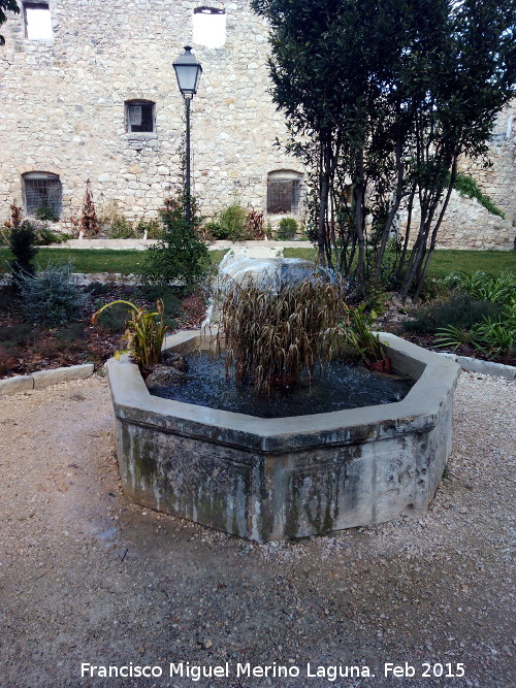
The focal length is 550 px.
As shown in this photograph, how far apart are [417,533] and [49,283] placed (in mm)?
5023

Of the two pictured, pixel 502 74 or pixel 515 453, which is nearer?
pixel 515 453

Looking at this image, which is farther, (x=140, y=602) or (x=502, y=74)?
(x=502, y=74)

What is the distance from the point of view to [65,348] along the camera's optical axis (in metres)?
5.54

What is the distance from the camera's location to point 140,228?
1536cm

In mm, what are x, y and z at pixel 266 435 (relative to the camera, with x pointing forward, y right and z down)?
(2453, 39, 412)

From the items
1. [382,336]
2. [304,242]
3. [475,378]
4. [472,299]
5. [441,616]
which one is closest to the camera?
[441,616]

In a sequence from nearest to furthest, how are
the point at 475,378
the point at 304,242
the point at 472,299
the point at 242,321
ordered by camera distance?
1. the point at 242,321
2. the point at 475,378
3. the point at 472,299
4. the point at 304,242

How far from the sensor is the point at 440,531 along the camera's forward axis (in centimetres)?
277

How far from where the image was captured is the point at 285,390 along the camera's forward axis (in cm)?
343

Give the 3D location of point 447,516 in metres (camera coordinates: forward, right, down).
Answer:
(2.90, 1.01, 0.92)

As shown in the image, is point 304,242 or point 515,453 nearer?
point 515,453

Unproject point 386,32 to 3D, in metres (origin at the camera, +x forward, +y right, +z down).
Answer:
(5.23, 1.23, -2.99)

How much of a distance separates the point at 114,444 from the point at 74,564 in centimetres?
128

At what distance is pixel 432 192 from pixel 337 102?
154cm

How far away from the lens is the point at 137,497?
296 cm

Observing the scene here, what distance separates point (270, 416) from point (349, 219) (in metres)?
4.43

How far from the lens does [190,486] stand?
2.73 m

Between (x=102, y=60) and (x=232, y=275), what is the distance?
12.8 meters

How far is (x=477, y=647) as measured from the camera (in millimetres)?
2062

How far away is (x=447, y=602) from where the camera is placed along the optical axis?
229 centimetres

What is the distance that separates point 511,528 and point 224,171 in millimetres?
14220

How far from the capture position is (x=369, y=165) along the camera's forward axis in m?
6.55
